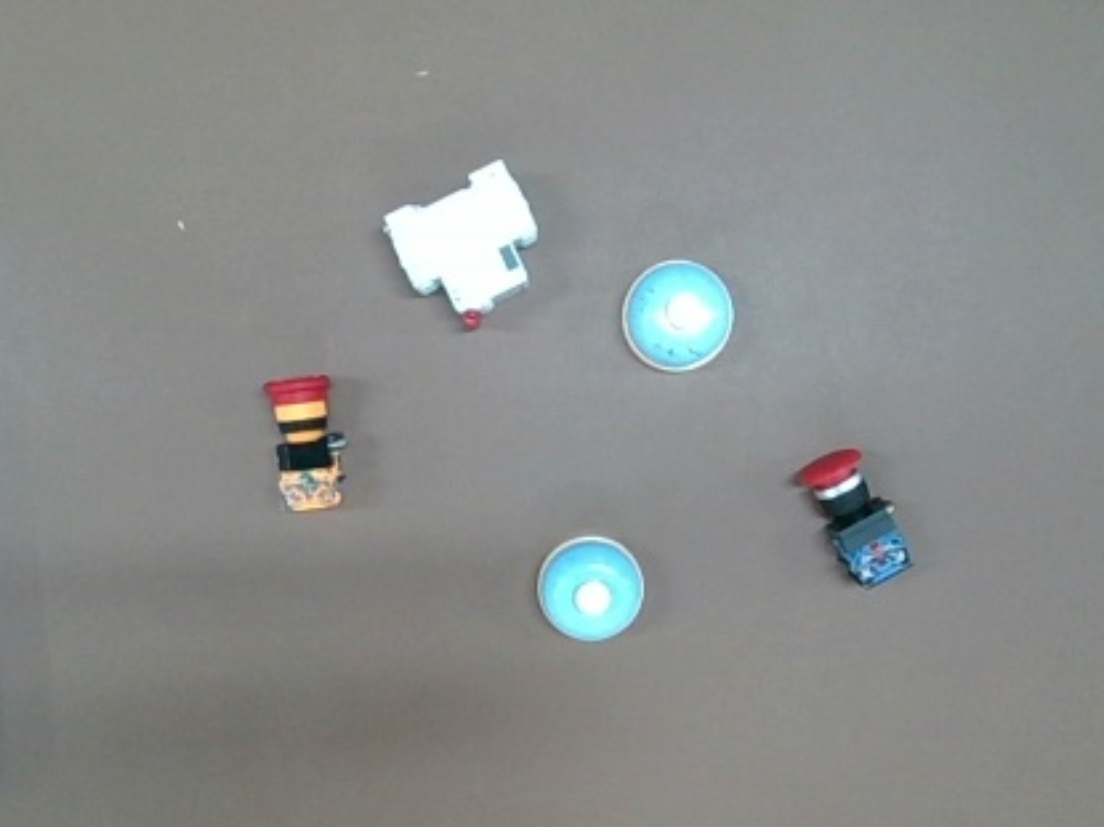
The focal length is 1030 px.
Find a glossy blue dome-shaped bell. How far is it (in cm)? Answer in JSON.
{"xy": [674, 304], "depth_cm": 57.9}
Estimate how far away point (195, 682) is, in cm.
64.0
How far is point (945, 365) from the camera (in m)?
0.615
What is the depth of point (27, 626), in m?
0.634
